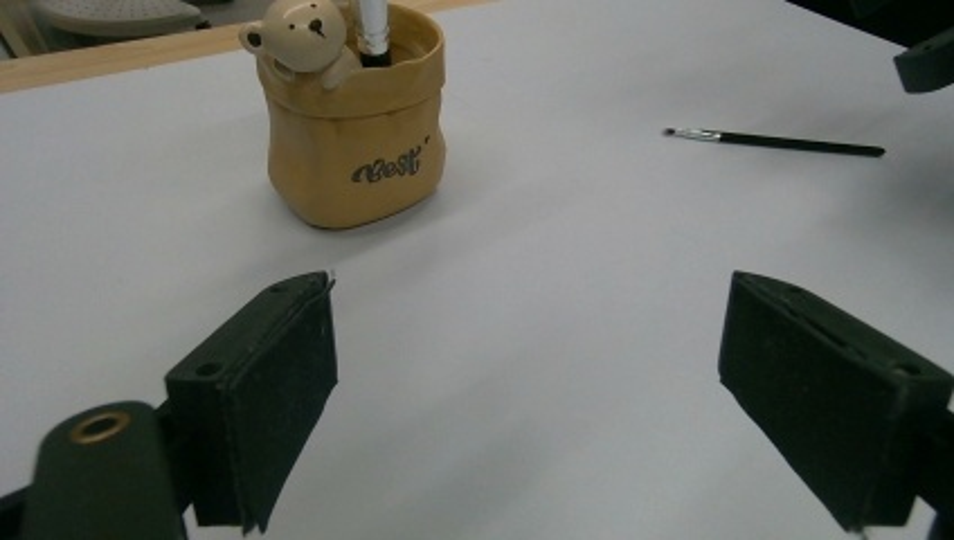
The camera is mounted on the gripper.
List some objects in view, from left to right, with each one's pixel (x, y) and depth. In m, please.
- brown bear pen holder: [361, 147]; 0.203 m
- thin black paintbrush: [687, 133]; 0.318 m

